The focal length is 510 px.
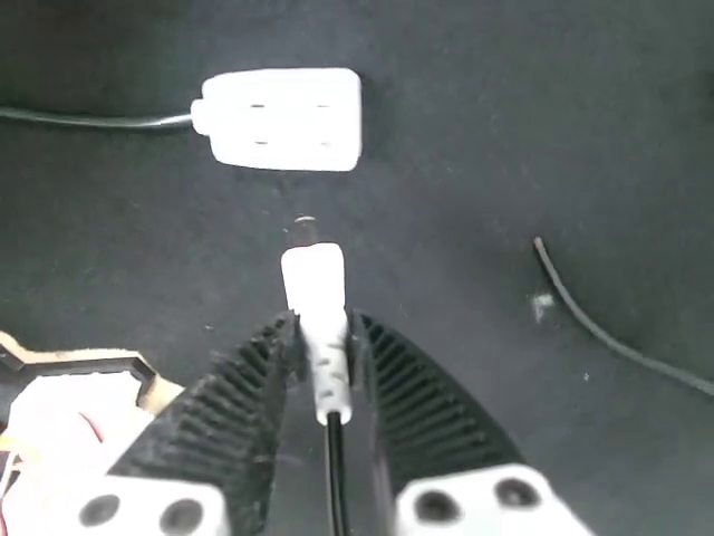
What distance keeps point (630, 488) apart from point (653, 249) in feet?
0.464

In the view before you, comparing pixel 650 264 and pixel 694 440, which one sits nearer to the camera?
pixel 650 264

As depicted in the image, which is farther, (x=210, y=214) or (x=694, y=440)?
(x=694, y=440)

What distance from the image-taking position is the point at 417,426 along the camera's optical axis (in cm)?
9.3

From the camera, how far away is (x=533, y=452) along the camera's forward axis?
257 mm

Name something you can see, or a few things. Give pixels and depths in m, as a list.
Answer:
- white plug (315, 279): 0.134 m

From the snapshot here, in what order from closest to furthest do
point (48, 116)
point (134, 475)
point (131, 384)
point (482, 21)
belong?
point (134, 475) < point (482, 21) < point (48, 116) < point (131, 384)

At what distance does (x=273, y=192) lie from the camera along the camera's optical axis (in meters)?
0.198

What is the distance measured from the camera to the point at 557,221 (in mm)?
198

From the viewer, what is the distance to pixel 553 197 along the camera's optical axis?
0.193 meters

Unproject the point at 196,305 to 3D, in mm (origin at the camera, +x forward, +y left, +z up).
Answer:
(225, 68, -20)

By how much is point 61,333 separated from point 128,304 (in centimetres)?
3.9

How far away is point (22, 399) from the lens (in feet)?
0.800

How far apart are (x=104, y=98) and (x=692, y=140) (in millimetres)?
212

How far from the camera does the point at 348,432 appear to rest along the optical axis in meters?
0.253

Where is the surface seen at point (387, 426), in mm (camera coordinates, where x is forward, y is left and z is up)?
(93, -7, -30)

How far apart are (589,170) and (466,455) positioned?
0.140 m

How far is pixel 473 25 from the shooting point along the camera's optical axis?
168mm
